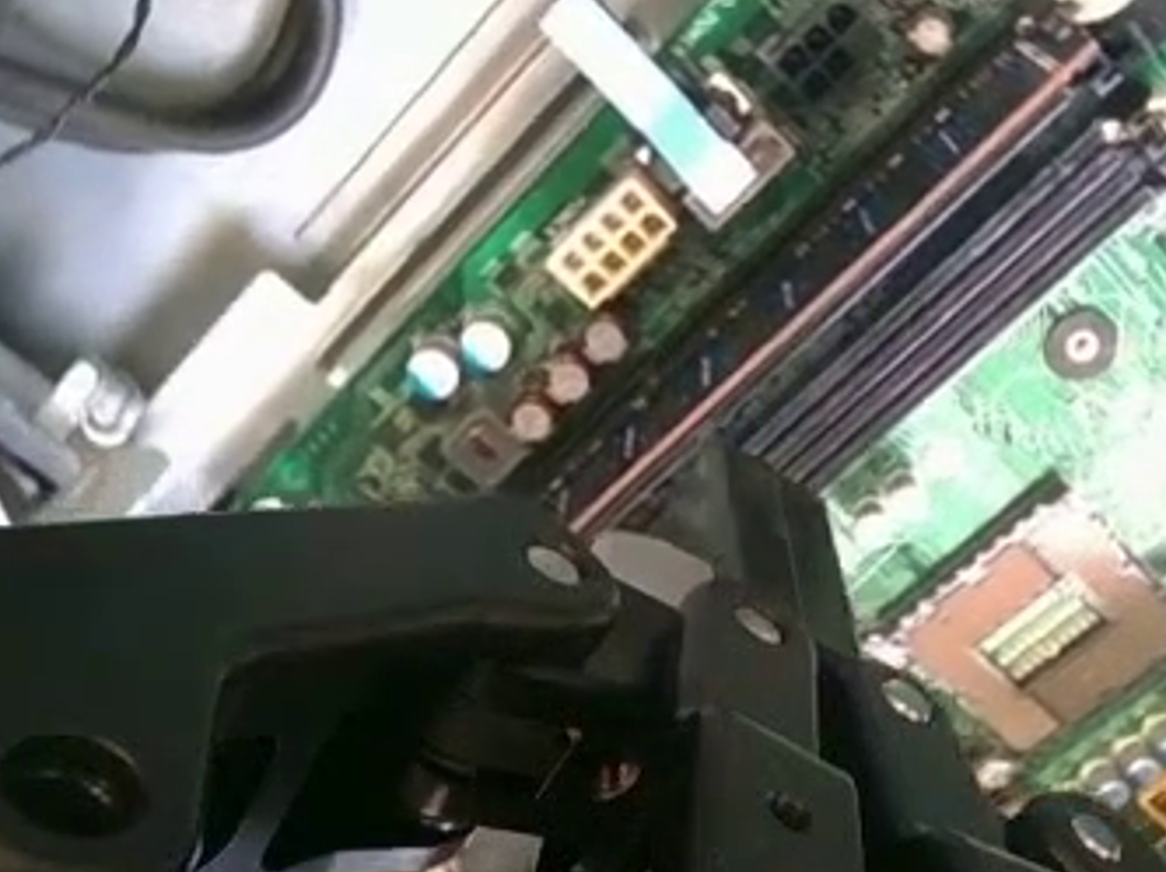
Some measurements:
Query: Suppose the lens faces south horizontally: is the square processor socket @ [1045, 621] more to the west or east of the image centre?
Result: west
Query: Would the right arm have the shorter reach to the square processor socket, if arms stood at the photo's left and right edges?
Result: yes
